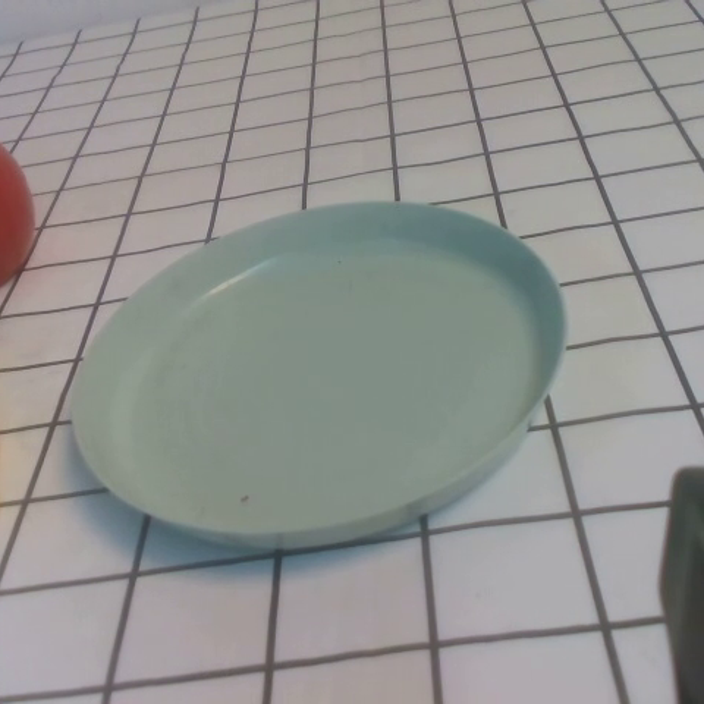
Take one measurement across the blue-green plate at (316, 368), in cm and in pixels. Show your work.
Real size: about 19.7 cm
Opposite edges: (74, 434), (566, 319)
Apparent size = sqrt((566 - 74)^2 + (434 - 319)^2) = 505 px
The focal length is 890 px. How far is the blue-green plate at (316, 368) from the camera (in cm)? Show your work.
Distance = focal length * real size / apparent size = 890 * 19.7 / 505 = 34.7 cm
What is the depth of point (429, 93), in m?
0.562
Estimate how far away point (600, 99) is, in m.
0.526
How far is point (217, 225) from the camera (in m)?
0.477
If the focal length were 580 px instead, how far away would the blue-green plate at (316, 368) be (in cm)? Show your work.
Distance = focal length * real size / apparent size = 580 * 19.7 / 505 = 22.6 cm
